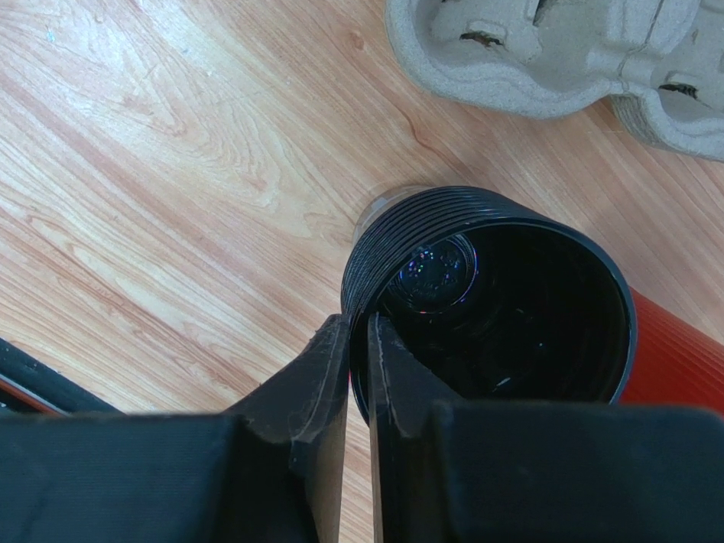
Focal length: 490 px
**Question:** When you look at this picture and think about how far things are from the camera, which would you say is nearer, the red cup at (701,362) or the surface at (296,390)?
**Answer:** the surface at (296,390)

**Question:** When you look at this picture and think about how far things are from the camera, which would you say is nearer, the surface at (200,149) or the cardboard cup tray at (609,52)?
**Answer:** the cardboard cup tray at (609,52)

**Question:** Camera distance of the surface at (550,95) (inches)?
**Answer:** 8.2 in

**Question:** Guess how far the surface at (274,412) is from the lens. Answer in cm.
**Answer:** 7.7 cm

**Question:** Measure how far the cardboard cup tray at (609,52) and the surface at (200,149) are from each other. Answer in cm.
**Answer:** 20.1 cm

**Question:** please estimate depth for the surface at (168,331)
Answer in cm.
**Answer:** 29.6 cm

